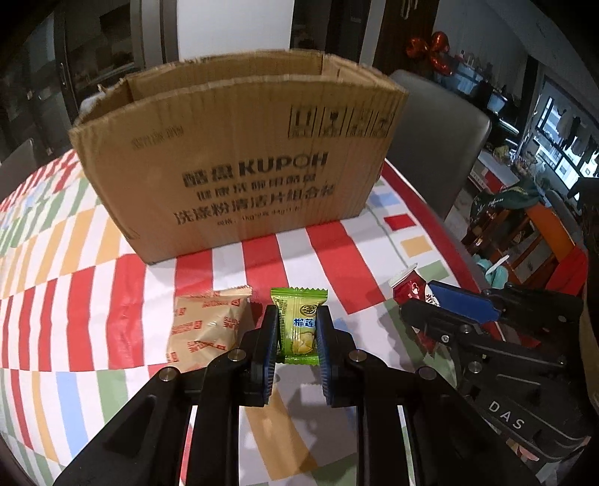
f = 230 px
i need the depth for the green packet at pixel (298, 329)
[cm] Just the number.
11.4
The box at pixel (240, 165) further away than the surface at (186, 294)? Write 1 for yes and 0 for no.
0
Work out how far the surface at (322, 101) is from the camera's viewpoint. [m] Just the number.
0.116
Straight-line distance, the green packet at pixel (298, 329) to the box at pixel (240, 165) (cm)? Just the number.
10.7
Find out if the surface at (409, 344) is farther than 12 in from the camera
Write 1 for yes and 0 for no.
0
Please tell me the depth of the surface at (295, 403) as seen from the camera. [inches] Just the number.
5.6
